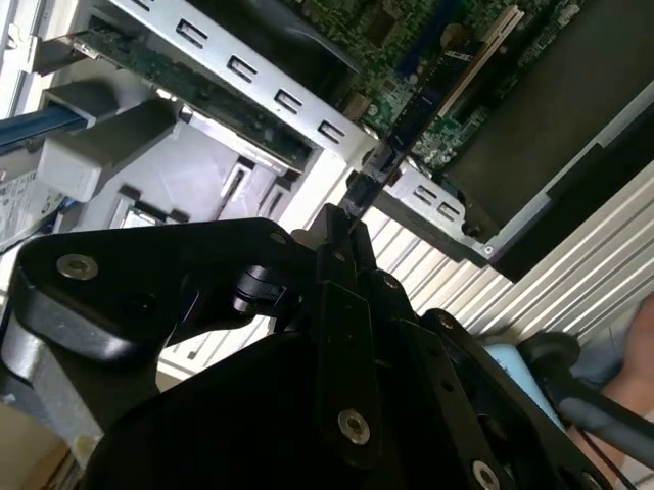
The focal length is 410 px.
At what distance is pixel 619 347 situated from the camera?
0.666m

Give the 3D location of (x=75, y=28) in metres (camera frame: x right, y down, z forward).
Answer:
(-0.145, -0.125, 0.231)

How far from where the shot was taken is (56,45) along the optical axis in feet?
0.713

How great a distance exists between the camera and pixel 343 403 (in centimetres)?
6.6

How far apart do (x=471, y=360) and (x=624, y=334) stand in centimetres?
72.6

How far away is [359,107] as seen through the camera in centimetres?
29.8

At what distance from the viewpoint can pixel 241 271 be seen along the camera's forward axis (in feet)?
0.325

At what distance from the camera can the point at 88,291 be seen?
6.8cm

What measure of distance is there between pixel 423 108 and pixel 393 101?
193 millimetres

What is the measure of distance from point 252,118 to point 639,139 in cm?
23.0

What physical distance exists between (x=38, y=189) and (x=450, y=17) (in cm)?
32.5

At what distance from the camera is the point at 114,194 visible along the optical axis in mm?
353

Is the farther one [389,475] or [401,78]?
[401,78]

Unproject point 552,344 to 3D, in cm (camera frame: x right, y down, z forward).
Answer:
(26.1, 11.6, 46.3)

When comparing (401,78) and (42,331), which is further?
(401,78)

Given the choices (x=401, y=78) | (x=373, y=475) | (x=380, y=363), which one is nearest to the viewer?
(x=373, y=475)

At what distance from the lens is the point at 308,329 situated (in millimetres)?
91

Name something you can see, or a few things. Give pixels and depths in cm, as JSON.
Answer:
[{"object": "ram", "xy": [403, 127], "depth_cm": 14.5}, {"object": "green motherboard", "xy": [410, 25], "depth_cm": 29.3}]
